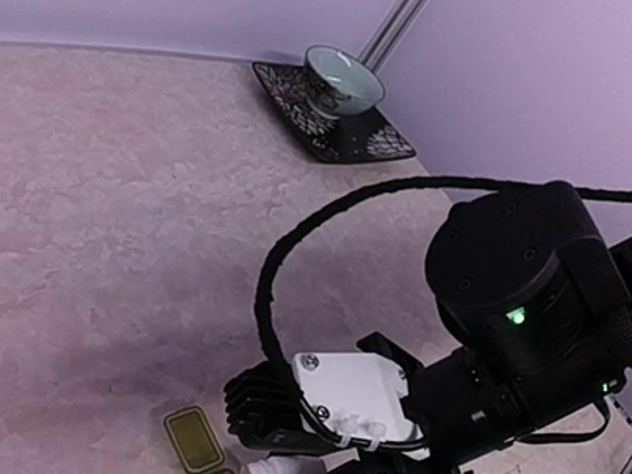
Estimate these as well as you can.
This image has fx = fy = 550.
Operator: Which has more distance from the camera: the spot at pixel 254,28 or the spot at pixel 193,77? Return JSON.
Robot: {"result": "spot at pixel 254,28"}
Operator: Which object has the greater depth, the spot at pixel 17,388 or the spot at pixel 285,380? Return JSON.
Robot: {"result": "spot at pixel 17,388"}
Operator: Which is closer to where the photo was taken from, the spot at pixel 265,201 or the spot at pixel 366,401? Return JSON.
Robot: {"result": "spot at pixel 366,401"}
